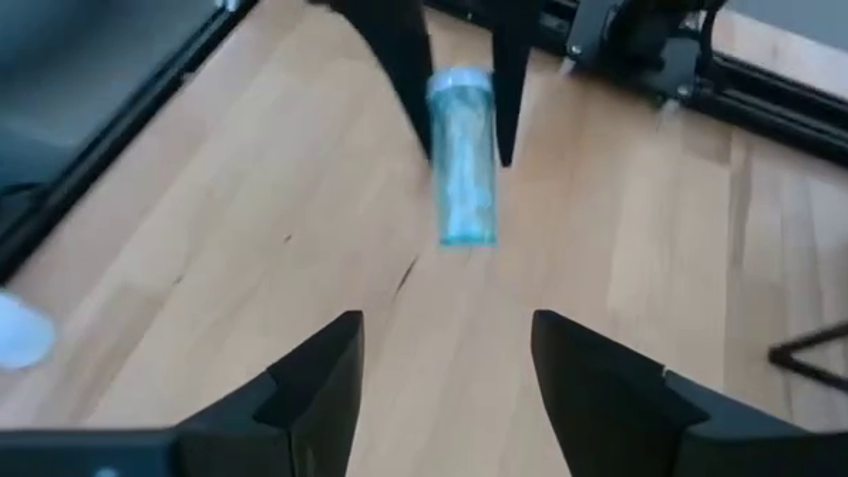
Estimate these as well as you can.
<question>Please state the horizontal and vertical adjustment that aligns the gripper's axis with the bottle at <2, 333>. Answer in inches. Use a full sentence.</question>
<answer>The in-plane displacement from the gripper axis to the bottle at <2, 333> amounts to 9 in left and 3 in down.</answer>
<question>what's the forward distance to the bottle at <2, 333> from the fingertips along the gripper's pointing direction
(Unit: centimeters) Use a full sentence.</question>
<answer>Moving straight along its axis, the tool tip reaches the level of the bottle at <2, 333> after 11 cm.</answer>
